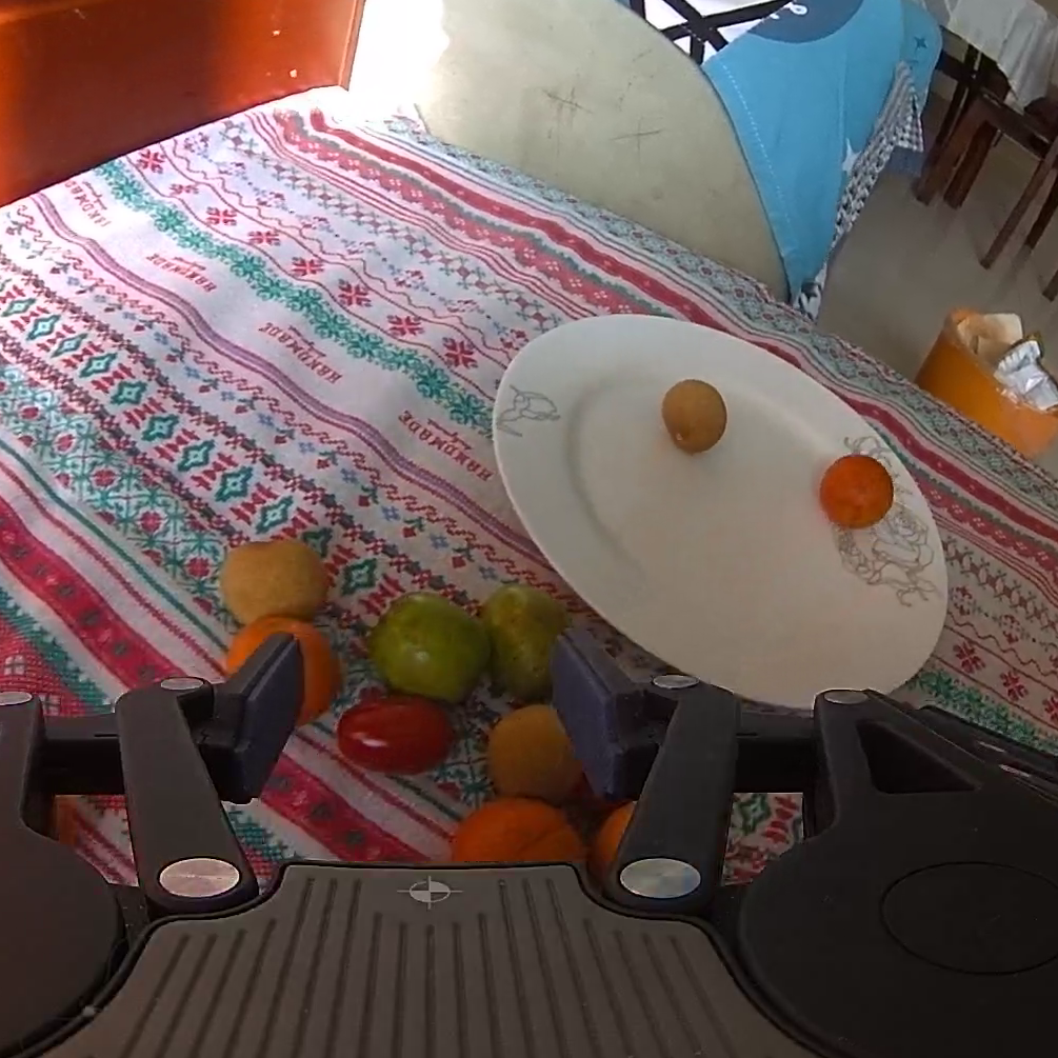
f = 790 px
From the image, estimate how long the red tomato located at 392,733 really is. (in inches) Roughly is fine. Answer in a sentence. In the real world, the longest dimension of the red tomato located at 392,733 is about 1 in.
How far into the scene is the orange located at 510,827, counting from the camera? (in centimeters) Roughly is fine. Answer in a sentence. The orange located at 510,827 is at a depth of 17 cm.
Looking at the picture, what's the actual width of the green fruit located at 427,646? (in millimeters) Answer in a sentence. Width-wise, the green fruit located at 427,646 comes in at 31 mm.
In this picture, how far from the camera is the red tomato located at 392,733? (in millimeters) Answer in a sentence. The camera sees the red tomato located at 392,733 at a depth of 189 mm.
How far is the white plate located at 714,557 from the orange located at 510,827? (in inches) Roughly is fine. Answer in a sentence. In the real scene, the white plate located at 714,557 and the orange located at 510,827 are separated by 5 in, point to point.
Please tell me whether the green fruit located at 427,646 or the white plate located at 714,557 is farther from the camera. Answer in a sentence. In terms of distance to the camera, between the green fruit located at 427,646 and the white plate located at 714,557 the larger belongs to the white plate.
